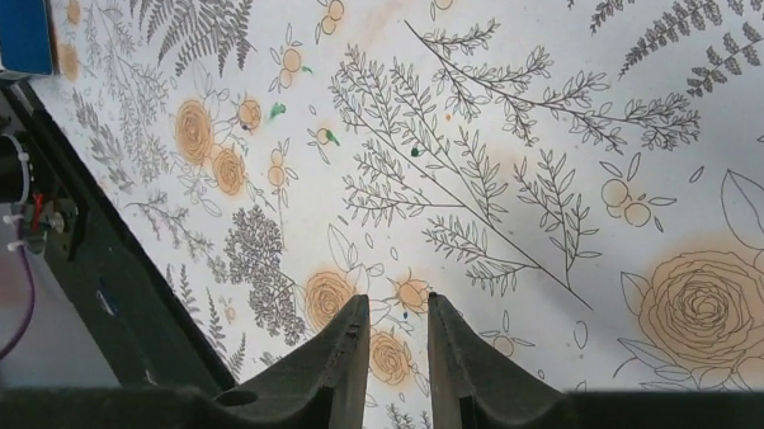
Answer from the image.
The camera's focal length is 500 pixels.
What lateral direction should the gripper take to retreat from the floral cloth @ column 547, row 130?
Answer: left
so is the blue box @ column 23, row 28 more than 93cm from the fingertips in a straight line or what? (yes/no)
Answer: no
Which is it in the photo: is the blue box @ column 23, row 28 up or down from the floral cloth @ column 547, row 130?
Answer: up
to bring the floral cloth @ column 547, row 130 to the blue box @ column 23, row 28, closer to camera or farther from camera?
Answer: farther
